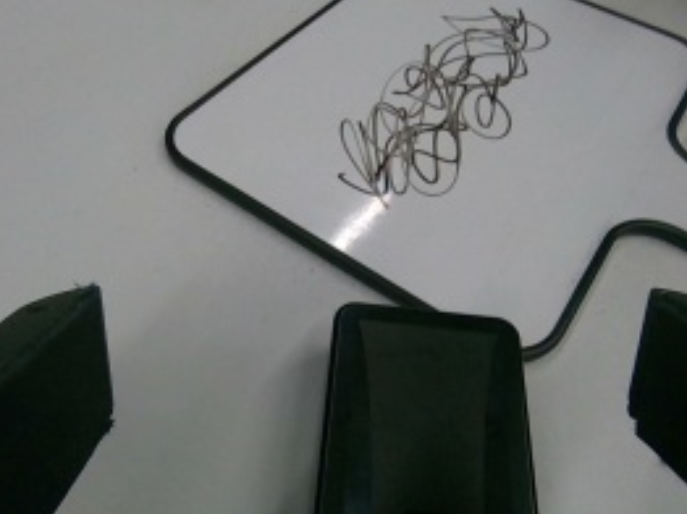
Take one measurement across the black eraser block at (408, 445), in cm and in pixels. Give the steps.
Real size ≈ 5.0 cm
Endpoints: (321, 445), (530, 445)
Size in the image = 530 − 321 = 209 px
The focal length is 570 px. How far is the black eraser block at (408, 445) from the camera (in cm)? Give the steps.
Distance = focal length × real size / size in the image = 570 × 5.0 / 209 = 13.6 cm
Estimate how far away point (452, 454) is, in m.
0.132
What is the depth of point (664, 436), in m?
0.086
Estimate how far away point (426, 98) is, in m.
0.239
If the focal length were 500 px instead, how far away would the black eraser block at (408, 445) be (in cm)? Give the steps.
Distance = focal length × real size / size in the image = 500 × 5.0 / 209 = 12.0 cm
